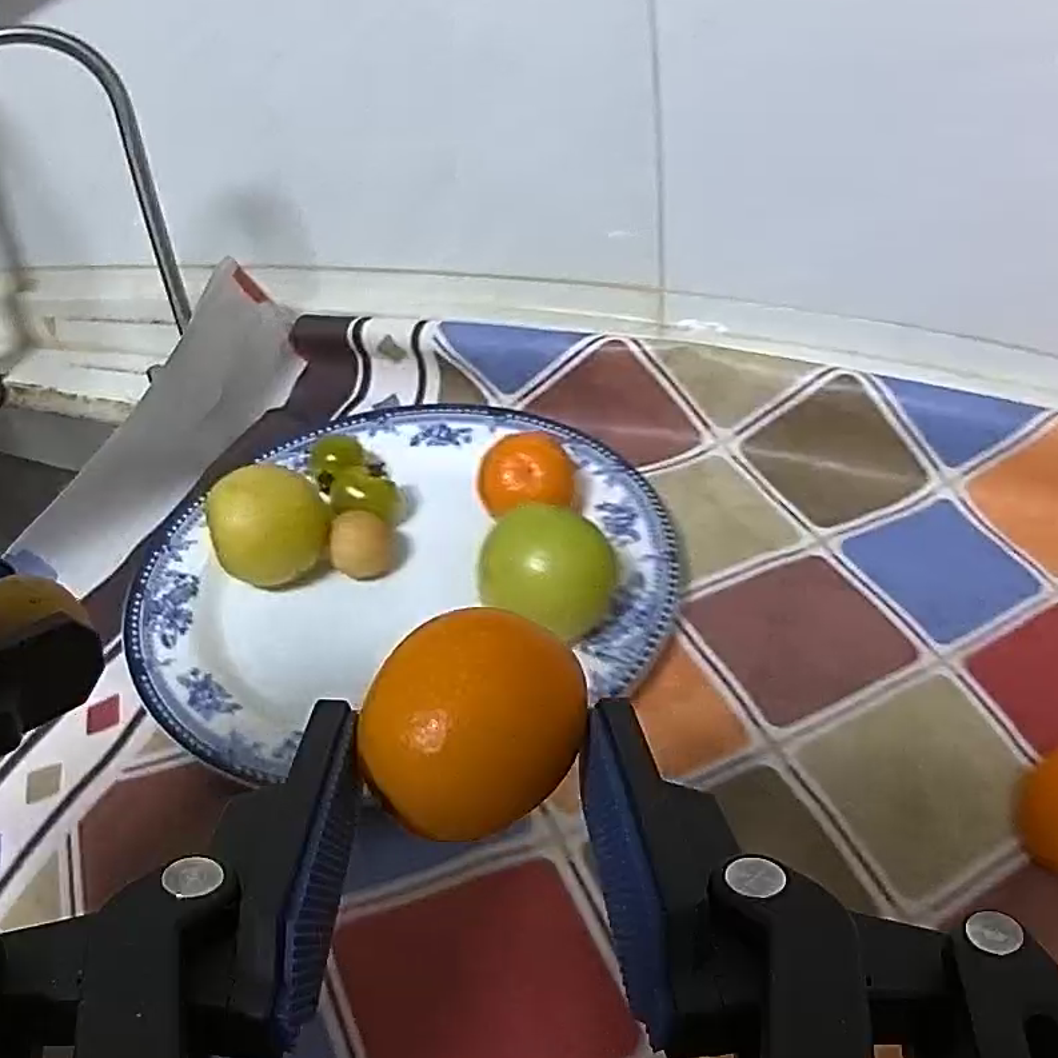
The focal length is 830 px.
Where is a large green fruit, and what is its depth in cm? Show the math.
Position in the image: (543, 567)
Opposite edges: (488, 537), (611, 597)
Apparent size = √((611 - 488)² + (597 - 537)²) = 137 px
Physical size ≈ 4.6 cm
Depth = focal length × physical size / apparent size = 830 × 4.6 / 137 = 27.9 cm
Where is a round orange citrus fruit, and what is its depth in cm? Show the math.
Position in the image: (522, 470)
Opposite edges: (477, 478), (573, 464)
Apparent size = √((573 - 477)² + (478 - 464)²) = 97 px
Physical size ≈ 3.8 cm
Depth = focal length × physical size / apparent size = 830 × 3.8 / 97 = 32.5 cm
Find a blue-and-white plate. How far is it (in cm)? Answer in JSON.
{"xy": [232, 663], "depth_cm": 29.5}
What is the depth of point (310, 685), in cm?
28.5
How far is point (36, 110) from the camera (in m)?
0.47
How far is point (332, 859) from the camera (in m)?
0.09
